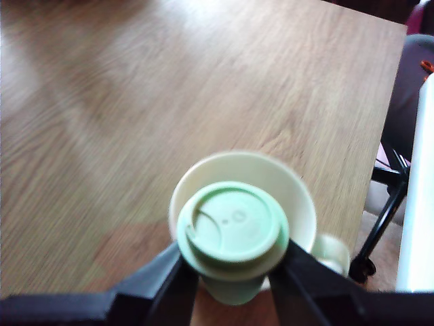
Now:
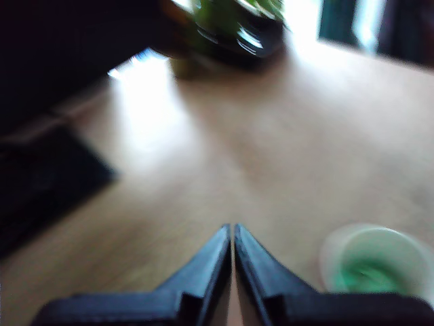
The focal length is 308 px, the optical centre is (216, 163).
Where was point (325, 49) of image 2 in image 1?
out of view
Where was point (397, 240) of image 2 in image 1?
[257, 164]
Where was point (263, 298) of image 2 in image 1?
on the gripper
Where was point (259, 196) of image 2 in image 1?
[105, 139]
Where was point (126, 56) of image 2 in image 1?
out of view
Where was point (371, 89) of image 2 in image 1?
[242, 8]
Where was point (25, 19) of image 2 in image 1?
out of view
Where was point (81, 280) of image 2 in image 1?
out of view
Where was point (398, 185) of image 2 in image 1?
[270, 110]
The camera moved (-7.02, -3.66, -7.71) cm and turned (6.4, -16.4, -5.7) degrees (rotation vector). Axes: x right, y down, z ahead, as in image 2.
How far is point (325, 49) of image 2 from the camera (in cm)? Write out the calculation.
Same point in image 1: out of view, so can't triangulate
Depth by eye ≈ 57.6 cm
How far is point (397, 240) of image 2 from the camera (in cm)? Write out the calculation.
Same point in image 1: (257, 164)
Lens distortion: small
With the camera's turn undone = (257, 164) rotated by (-6.4, 16.4, 5.7) degrees = (352, 209)
Disparity in x = 352 − 397 = -45 px
Pixels from centre = 352 − 216 = 136 px
Depth = (focal length × move right − pixels from centre × move ahead) ÷ disparity = (308 × (-7.02) − 136 × (-7.71)) ÷ (-45) = (-2162.16 − (-1048.56)) ÷ (-45) = -1113.6 ÷ (-45) = 24.7 cm
